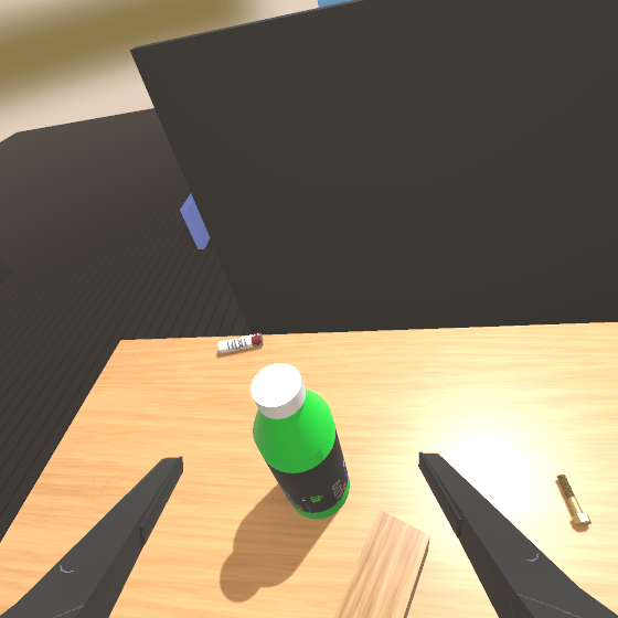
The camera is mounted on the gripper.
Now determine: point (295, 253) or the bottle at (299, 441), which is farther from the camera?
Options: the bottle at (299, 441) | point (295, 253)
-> point (295, 253)
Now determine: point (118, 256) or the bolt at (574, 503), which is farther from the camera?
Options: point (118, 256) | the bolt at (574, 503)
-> point (118, 256)
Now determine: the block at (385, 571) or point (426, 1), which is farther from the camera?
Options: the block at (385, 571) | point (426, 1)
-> point (426, 1)
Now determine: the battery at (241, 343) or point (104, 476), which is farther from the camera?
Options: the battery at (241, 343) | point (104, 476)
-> the battery at (241, 343)
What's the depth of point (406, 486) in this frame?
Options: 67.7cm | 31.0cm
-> 31.0cm
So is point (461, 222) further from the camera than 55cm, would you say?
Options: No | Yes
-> Yes
